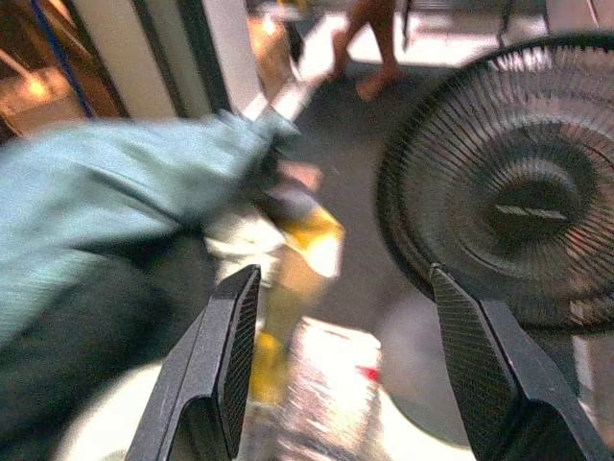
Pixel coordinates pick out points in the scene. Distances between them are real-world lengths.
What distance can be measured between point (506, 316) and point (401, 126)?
1.270 feet

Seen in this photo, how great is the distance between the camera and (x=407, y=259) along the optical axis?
1.627 ft

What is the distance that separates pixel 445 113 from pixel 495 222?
0.14 metres

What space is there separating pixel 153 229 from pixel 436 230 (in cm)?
37.8

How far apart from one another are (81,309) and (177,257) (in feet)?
0.16

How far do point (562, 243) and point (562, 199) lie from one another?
57mm

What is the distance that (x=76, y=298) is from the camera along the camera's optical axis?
14.1cm

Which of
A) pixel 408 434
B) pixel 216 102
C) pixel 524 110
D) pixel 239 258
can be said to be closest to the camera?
pixel 239 258

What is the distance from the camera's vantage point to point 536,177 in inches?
16.41

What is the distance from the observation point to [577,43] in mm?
363

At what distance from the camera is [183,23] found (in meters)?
0.92

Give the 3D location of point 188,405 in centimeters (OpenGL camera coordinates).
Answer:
(-2.0, -3.1, -6.6)

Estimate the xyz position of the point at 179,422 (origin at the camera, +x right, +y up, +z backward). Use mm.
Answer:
(-21, -33, -64)

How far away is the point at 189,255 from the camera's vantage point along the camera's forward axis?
18.3 centimetres

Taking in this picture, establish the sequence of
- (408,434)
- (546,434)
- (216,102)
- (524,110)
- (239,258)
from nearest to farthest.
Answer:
(546,434), (239,258), (524,110), (408,434), (216,102)

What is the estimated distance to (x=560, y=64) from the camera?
1.234 ft

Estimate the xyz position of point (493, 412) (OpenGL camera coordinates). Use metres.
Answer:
(0.036, -0.036, -0.075)

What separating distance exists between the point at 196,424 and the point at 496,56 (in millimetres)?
437

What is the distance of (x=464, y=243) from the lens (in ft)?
1.55

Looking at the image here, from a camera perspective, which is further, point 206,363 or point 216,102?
point 216,102

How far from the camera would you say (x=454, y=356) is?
3.84 inches

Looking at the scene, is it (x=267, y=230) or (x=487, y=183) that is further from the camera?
(x=487, y=183)

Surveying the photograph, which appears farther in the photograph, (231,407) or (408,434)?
(408,434)
